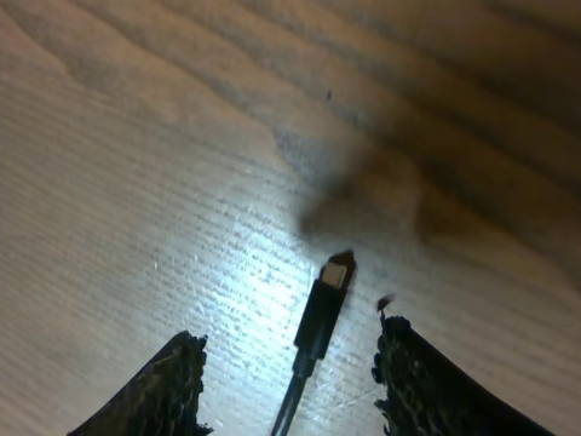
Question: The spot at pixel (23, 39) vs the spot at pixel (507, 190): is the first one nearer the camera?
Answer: No

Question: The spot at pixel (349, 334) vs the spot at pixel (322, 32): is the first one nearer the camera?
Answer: No

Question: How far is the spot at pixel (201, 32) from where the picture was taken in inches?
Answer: 4.7 inches

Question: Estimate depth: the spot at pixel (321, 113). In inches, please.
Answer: 4.6 inches

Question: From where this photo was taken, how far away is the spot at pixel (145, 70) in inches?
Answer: 5.0 inches

